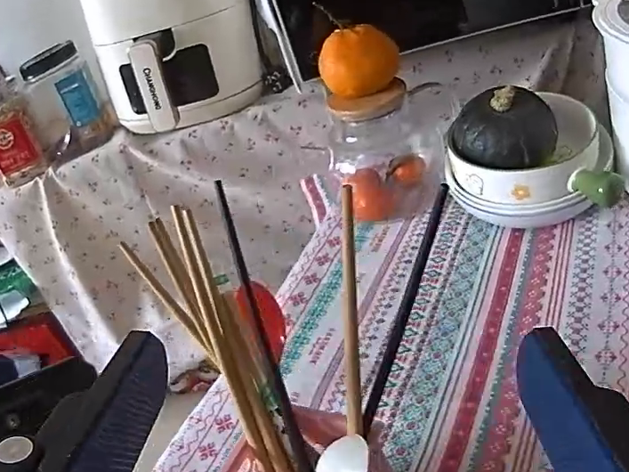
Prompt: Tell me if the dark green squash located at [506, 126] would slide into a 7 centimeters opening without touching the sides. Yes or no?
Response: no

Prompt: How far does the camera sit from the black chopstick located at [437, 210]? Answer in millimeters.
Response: approximately 551 millimeters

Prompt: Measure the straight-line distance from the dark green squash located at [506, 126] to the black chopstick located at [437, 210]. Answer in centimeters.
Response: approximately 12.1 centimeters

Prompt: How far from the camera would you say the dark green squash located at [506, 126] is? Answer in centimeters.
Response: approximately 47.3 centimeters

